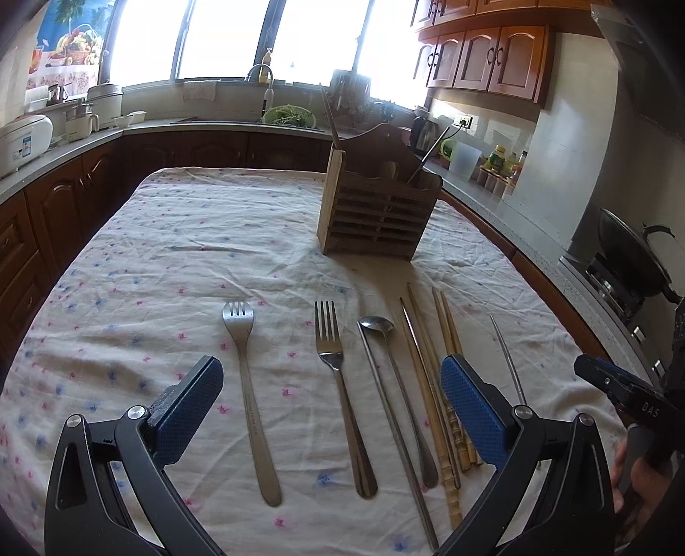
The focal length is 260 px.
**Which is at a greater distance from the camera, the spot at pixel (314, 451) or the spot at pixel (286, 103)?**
the spot at pixel (286, 103)

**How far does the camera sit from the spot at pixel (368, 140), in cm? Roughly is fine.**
32 cm

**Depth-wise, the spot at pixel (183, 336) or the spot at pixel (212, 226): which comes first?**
the spot at pixel (183, 336)

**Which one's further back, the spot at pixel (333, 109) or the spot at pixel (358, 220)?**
the spot at pixel (333, 109)

